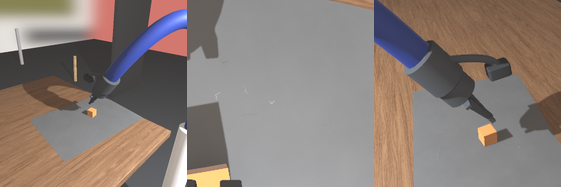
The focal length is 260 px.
(1) How much distance lies between the point at (220,8) and the point at (358,43), point to point? Measure in cm.
Solution: Roughly 10.3cm.
(2) Tell me how far it is between the point at (345,157) and the point at (332,150). Measure in cm.
Solution: Roughly 1.1cm.
(3) the depth at the point at (364,105)? Measure in cm.
Solution: Roughly 17.9cm.
(4) In the actual world, the point at (366,155) is how far from the point at (353,156)? Measure in cm.
Solution: Roughly 1.1cm.
(5) How far from the camera would you say the point at (220,8) is? Measure in cm.
Solution: Roughly 16.8cm.
(6) For this image, is the point at (345,157) less than 33cm away from the camera? (Y/N)
Solution: Y.
(7) In this picture, how far from the camera is the point at (366,155)? Measure in cm.
Solution: Roughly 17.3cm.
(8) How far into the scene is the point at (358,43), counting from the camera? Measure in cm.
Solution: Roughly 18.8cm.
